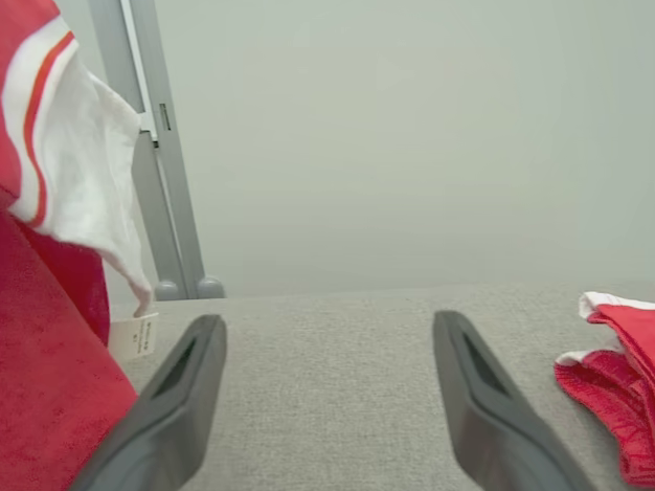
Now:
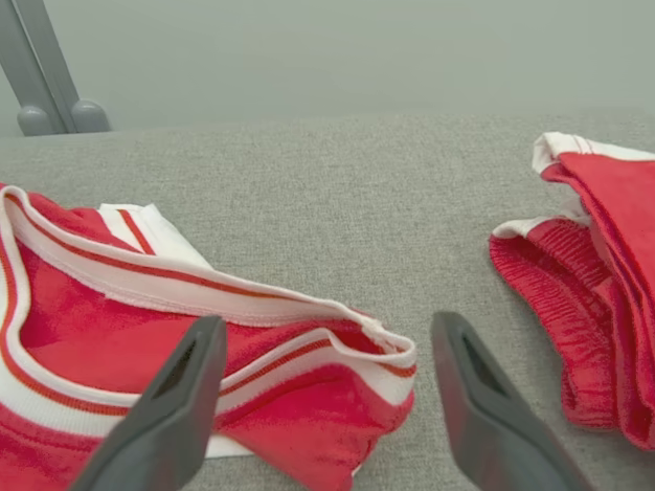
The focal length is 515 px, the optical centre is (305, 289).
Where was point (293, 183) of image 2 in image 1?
[400, 330]
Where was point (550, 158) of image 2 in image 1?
[591, 309]
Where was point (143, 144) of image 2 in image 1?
[283, 303]
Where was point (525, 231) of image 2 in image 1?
[580, 358]
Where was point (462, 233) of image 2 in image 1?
[533, 364]
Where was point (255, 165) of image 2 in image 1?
[370, 318]
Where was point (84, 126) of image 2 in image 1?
[202, 294]
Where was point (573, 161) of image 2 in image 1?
[607, 309]
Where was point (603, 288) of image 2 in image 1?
[636, 386]
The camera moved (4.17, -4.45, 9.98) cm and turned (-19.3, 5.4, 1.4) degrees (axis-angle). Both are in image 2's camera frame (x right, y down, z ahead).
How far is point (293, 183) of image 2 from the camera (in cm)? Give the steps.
In image 1: (400, 330)
Lens distortion: small
Without the rotation = (400, 330) rotated by (19.3, -5.4, -1.4) degrees = (351, 152)
Parallax in x = 351 - 293 = 58 px
Pixels from centre = 351 - 305 = 46 px
Depth = (focal length · move right - pixels from centre · move ahead) / parallax = (515 · 4.17 - 46 · 9.98) / 58 = (2147.55 - 459.08) / 58 = 1688.47 / 58 = 29.1 cm
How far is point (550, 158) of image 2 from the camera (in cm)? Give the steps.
In image 1: (591, 309)
Lens distortion: small
Without the rotation = (591, 309) rotated by (19.3, -5.4, -1.4) degrees = (540, 127)
Parallax in y = 127 - 158 = -31 px
Pixels from centre = 127 - 289 = -162 px
Depth = (focal length · move down - pixels from centre · move ahead) / parallax = (515 · (-4.45) - (-162) · 9.98) / (-31) = (-2291.75 - (-1616.76)) / (-31) = -674.99 / (-31) = 21.8 cm
